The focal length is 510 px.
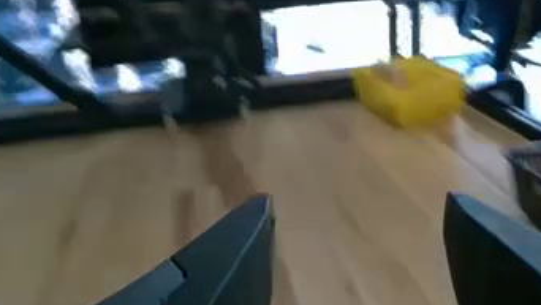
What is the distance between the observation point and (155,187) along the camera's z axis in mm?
567

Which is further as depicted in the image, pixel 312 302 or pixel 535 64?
pixel 535 64

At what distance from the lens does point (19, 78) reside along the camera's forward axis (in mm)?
784

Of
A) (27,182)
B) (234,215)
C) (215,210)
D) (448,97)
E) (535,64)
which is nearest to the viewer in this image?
(234,215)

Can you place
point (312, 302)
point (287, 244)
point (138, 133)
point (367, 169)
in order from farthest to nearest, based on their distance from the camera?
point (138, 133) > point (367, 169) > point (287, 244) > point (312, 302)

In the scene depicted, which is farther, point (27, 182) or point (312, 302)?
point (27, 182)

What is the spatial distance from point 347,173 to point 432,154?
10.6cm

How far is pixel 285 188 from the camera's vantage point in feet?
1.751

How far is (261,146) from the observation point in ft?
2.127

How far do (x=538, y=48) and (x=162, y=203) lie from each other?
137.39 inches

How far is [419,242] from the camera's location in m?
0.422

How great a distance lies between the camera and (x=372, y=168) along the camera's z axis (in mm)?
560

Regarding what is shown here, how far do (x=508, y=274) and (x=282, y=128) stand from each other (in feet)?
2.043

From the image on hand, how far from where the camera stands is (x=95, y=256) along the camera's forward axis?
455 mm

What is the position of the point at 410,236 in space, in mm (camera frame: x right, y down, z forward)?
(119, 71, 431)

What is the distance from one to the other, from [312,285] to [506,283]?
12.73 inches

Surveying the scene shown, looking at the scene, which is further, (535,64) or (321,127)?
(535,64)

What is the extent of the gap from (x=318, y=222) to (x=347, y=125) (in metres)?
0.246

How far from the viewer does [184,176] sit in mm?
586

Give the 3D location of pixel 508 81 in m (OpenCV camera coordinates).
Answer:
(0.329, -0.098, 0.678)

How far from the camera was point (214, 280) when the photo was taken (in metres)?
0.070

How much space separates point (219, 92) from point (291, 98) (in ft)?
0.374

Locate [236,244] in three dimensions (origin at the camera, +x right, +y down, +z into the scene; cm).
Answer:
(-0.5, 1.4, 8.2)
